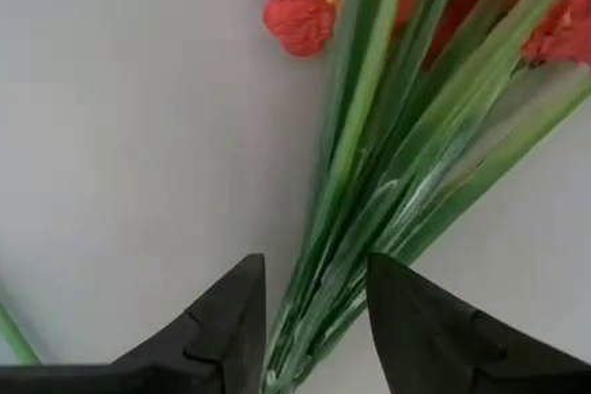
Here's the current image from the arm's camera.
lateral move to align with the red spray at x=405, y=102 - Right 2.1 centimetres.
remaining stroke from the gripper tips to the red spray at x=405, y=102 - 1.2 centimetres.
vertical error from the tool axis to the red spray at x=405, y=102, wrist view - Up 4.0 centimetres.
